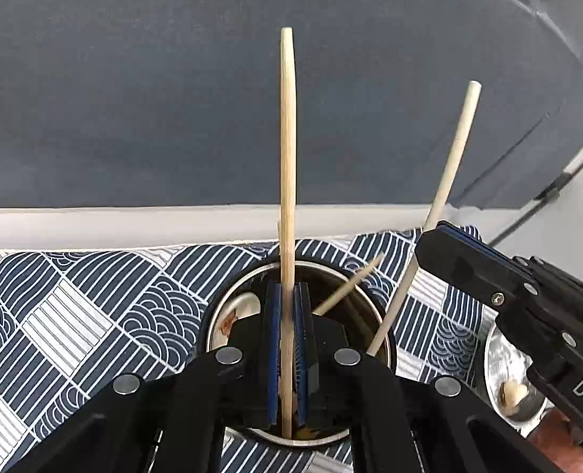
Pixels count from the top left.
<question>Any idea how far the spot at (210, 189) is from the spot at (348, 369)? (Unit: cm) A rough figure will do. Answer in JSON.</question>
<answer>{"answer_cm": 28}</answer>
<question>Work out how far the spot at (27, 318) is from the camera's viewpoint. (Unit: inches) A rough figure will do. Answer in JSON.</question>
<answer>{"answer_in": 9}</answer>
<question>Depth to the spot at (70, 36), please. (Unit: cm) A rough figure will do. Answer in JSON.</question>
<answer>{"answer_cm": 14}</answer>
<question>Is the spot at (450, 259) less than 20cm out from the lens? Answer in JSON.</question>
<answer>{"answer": true}</answer>
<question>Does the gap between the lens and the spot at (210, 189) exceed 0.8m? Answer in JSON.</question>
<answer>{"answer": false}</answer>
